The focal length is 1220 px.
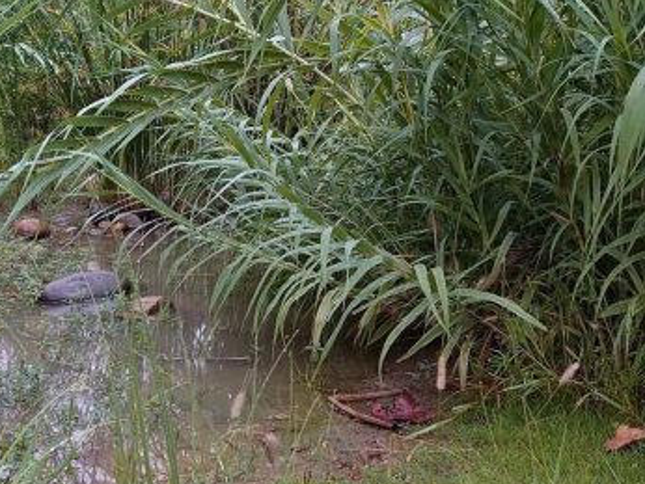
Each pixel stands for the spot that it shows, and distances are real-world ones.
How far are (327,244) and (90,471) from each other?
0.81 metres

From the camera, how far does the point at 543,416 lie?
2.95 meters

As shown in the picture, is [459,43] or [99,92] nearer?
[459,43]

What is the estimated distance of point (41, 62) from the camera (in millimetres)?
5638

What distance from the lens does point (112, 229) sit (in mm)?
5014

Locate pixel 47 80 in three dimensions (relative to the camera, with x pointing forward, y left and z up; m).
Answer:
(5.80, 1.31, 0.77)

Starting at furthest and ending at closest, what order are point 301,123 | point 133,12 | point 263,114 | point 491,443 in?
point 133,12
point 301,123
point 263,114
point 491,443

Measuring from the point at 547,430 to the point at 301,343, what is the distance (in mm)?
930

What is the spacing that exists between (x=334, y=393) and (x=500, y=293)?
497 millimetres

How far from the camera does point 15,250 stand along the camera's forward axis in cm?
456

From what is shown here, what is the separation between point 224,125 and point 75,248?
156 cm

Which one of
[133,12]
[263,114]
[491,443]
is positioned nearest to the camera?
[491,443]

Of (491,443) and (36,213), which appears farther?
(36,213)

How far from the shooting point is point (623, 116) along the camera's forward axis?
2.42 m

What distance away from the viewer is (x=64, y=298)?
4.00 metres

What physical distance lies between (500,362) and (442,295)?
1.06ft

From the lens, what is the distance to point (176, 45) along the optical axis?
5.17 metres

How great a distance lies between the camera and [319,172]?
12.0 feet

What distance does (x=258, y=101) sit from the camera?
189 inches

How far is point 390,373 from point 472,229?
0.45 meters

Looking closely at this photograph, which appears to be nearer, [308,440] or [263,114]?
[308,440]

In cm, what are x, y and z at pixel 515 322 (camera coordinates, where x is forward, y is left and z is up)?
(303, -47, -20)

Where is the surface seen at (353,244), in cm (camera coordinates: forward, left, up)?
(309, -8, -1)
